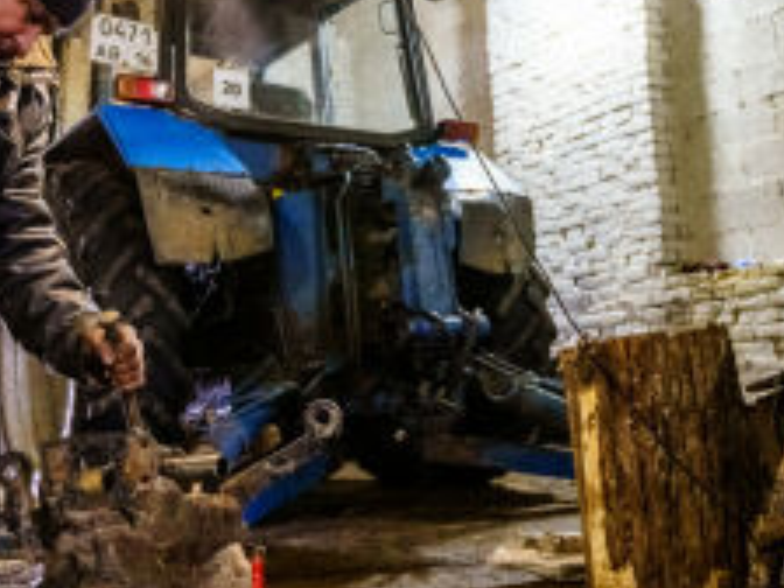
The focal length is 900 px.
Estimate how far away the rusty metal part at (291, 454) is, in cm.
207.4
